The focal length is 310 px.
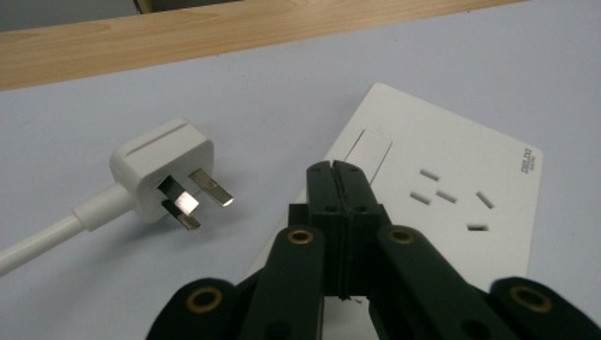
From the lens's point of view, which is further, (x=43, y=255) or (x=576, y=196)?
(x=576, y=196)

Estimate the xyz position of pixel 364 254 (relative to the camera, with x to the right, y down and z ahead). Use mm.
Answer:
(16, 21, 76)

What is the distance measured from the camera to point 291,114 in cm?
17.6

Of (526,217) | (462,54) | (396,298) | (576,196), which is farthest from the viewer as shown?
(462,54)

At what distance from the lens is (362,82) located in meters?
0.193

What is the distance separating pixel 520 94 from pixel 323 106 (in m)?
0.129

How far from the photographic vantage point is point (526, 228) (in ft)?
0.384

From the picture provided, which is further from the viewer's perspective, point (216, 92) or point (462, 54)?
point (462, 54)

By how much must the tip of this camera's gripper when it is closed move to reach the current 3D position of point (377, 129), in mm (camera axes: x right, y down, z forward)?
(25, -26, 26)

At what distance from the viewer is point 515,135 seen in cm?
17.6

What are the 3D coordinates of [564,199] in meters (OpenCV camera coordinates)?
(0.133, 0.015, 0.154)

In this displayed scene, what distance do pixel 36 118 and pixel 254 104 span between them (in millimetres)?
116

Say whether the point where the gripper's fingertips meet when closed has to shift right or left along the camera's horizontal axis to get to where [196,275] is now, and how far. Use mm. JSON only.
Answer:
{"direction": "left", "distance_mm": 52}

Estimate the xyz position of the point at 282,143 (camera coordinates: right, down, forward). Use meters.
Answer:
(-0.010, -0.014, 0.164)

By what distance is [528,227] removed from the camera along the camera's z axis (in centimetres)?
11.7

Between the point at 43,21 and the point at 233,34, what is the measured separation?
120.7cm

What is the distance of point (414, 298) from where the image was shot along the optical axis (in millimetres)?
53

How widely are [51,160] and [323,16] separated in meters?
0.224

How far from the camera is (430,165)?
13.0 centimetres

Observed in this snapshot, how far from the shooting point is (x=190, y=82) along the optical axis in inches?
7.27

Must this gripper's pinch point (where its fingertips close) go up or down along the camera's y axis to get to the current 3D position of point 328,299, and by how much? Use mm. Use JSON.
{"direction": "down", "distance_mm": 29}

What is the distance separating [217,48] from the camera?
236mm

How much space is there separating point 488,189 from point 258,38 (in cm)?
19.8

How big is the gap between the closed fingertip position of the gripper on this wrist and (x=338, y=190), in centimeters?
2.5

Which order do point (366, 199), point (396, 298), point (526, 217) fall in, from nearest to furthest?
point (396, 298) < point (366, 199) < point (526, 217)

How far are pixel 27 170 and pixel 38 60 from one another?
0.120 metres

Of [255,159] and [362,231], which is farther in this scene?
[255,159]
